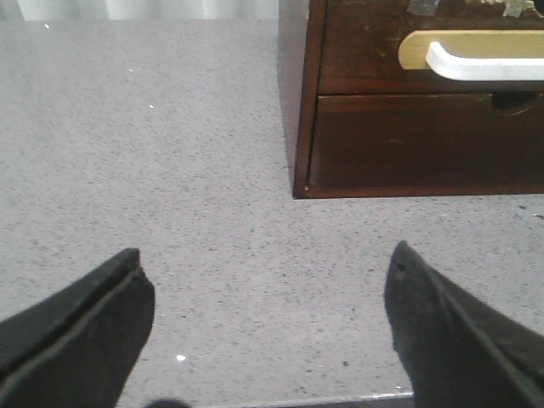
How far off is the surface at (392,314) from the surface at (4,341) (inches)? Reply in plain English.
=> Roughly 3.3 inches.
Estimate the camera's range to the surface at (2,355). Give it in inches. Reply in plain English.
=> Roughly 2.5 inches.
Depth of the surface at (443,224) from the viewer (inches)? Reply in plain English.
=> Approximately 15.2 inches.
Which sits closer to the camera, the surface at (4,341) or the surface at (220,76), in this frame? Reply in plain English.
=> The surface at (4,341) is nearer the lens.
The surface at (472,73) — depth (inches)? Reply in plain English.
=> Close to 11.2 inches.
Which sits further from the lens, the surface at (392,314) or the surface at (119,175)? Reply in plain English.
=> The surface at (119,175) is the farther one.
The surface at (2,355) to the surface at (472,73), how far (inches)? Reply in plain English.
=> Estimated: 11.9 inches.
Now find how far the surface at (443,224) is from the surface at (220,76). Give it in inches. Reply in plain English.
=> I get 14.2 inches.
